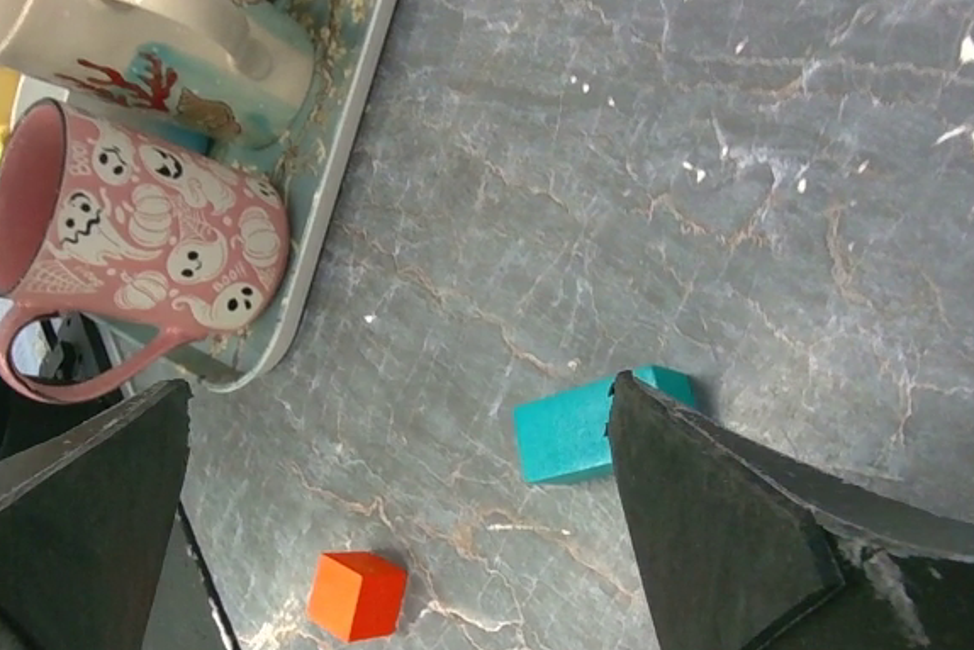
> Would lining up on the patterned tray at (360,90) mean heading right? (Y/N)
N.
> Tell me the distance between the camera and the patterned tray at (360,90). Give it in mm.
About 351mm.
